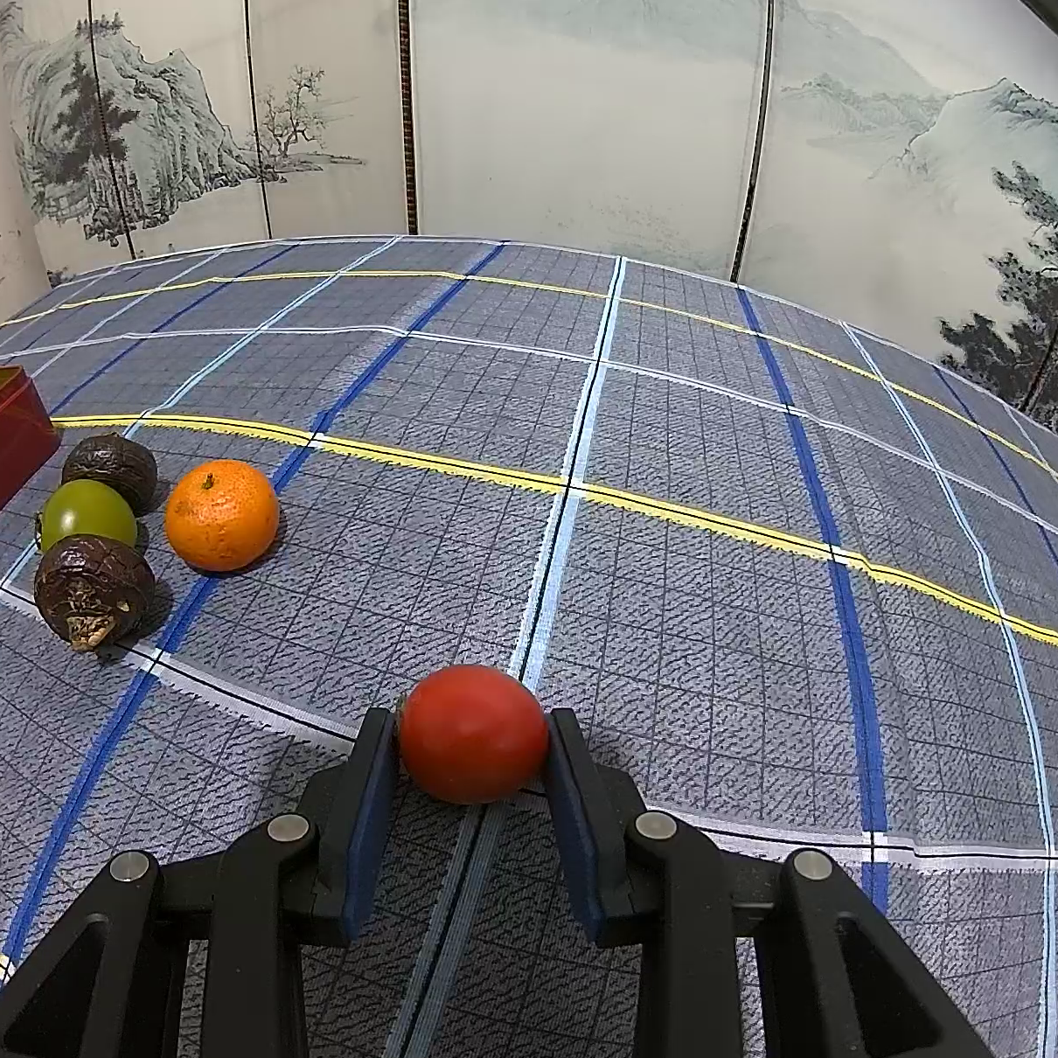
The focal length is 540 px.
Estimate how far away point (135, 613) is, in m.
0.134
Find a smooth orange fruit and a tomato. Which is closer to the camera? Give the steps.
Smooth orange fruit: pixel (219, 512), depth ≈ 14.6 cm
Tomato: pixel (472, 734), depth ≈ 10.2 cm
Comparison: 10.2 < 14.6
Answer: tomato
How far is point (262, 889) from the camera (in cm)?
6.3
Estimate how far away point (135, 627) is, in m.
0.148
